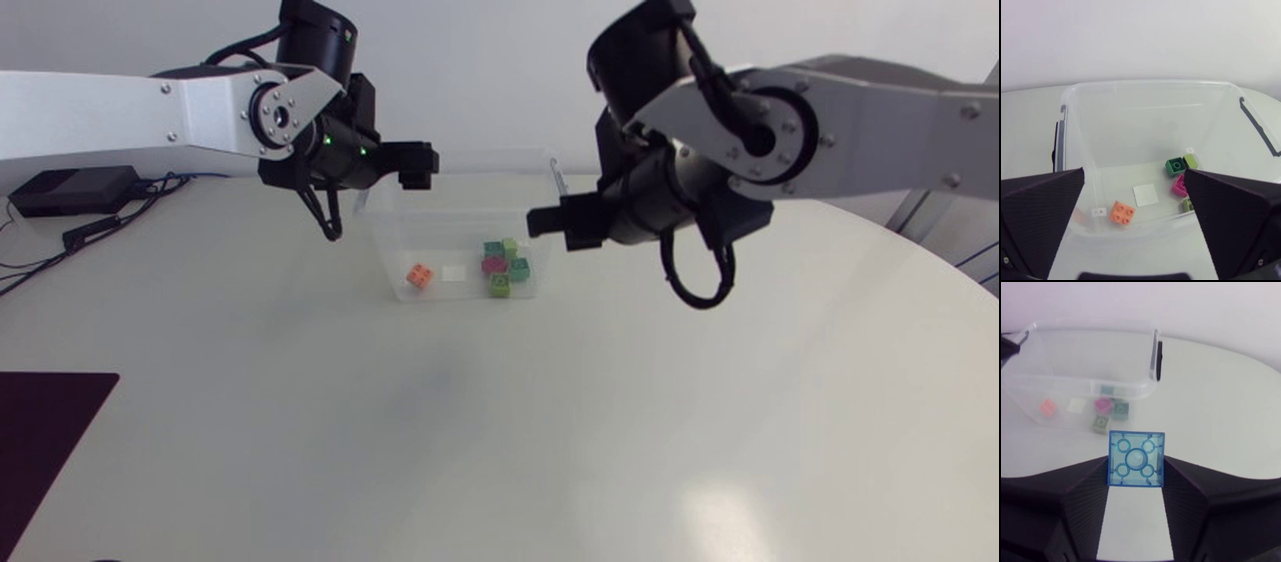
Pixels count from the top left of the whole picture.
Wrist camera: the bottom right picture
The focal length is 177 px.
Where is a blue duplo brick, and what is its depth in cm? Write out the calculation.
Pixel: (1136, 460)
Edge pixels: (1135, 487), (1136, 431)
Size in the image = √((1136 − 1135)² + (487 − 431)²) = 56 px
Physical size ≈ 3.1 cm
Distance = focal length × physical size / size in the image = 177 × 3.1 / 56 = 9.8 cm
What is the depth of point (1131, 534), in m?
0.247
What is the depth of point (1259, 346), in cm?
52.4
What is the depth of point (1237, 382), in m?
0.467
